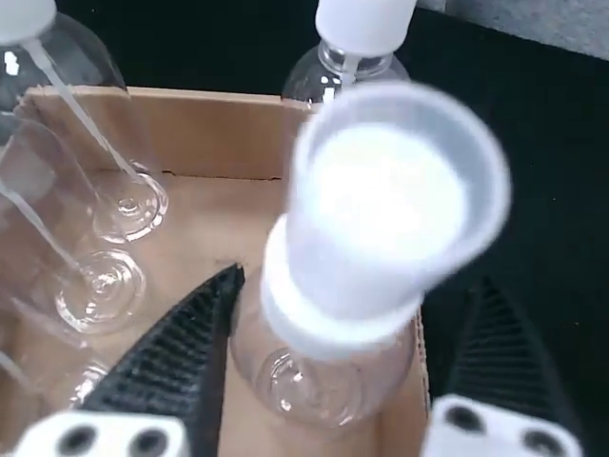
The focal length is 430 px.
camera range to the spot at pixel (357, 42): 11.3 centimetres.
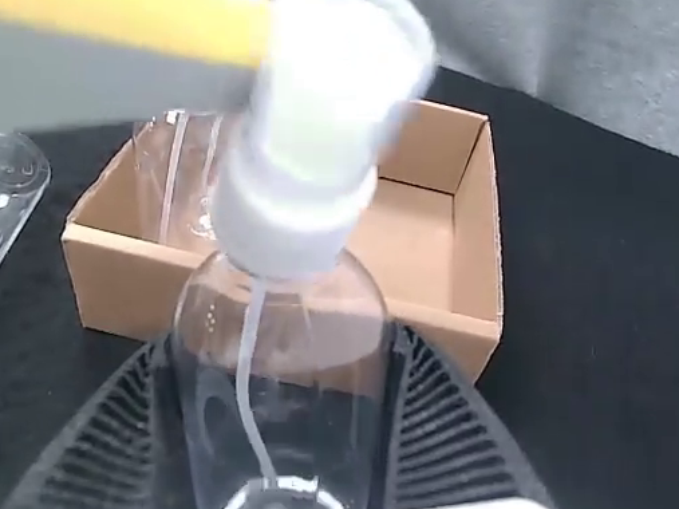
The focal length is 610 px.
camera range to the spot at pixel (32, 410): 21.1 centimetres.
